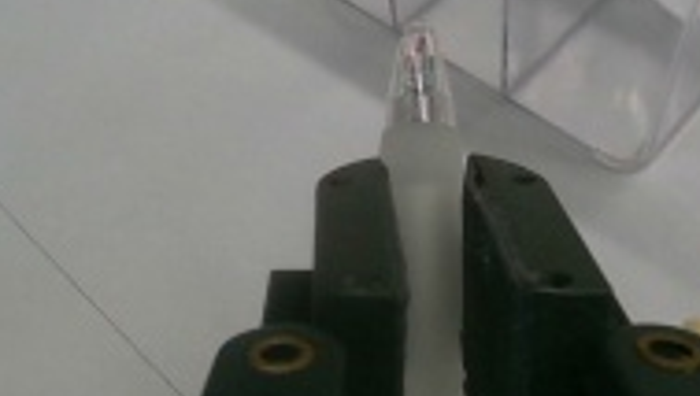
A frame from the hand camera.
Q: What distance separates the point at (x=564, y=297) from the point at (x=109, y=35)? (Unit: metres) Answer in JSON.
A: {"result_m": 0.228}
Q: Please report the distance between the lens and the point at (x=612, y=172). (Unit: metres) Answer in JSON.
A: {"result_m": 0.214}
Q: which one is more distant the point at (x=668, y=127) or the point at (x=564, y=297)
Answer in JSON.
A: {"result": "point at (x=668, y=127)"}
